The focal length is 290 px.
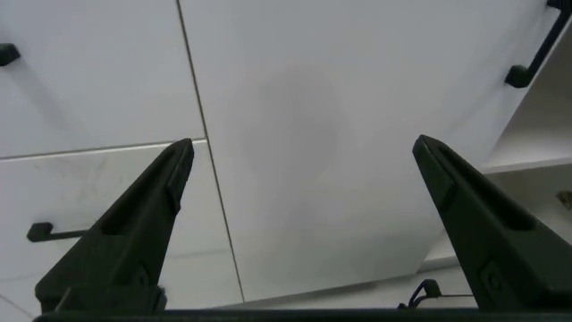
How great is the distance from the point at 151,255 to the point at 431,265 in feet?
2.28

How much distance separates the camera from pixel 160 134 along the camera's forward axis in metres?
0.32

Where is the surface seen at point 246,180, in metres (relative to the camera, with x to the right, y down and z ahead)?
(-0.051, 0.020, 0.379)

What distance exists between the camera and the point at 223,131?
0.33m

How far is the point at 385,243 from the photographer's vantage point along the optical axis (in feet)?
1.78

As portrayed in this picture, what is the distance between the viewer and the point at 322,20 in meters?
0.26

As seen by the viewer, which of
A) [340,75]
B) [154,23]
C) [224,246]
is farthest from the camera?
[224,246]

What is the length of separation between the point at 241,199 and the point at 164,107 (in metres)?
0.16

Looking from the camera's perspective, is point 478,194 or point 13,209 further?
point 13,209

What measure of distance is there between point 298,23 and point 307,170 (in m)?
0.18

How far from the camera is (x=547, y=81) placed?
26.41 inches

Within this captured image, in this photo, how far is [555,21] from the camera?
303mm

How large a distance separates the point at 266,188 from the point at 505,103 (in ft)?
1.05

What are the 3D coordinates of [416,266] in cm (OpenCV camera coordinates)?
(28.0, 21.9, 62.9)

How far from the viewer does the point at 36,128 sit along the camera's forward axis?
11.59 inches

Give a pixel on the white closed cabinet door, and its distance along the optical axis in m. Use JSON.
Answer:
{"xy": [331, 134], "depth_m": 0.352}

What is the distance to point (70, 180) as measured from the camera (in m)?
0.34

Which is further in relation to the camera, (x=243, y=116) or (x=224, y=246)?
(x=224, y=246)
